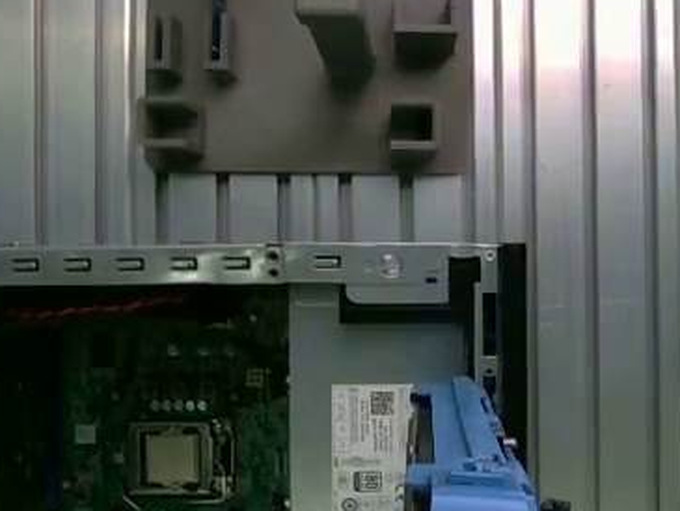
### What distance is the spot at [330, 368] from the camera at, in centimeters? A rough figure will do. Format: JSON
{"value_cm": 32}

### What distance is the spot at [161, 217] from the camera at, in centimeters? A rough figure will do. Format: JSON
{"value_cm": 49}

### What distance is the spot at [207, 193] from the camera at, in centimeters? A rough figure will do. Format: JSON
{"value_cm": 49}

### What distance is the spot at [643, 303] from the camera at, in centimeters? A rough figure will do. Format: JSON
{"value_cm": 46}

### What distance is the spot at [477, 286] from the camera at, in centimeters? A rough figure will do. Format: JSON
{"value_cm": 31}

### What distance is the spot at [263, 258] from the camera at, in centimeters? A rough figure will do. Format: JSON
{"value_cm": 31}

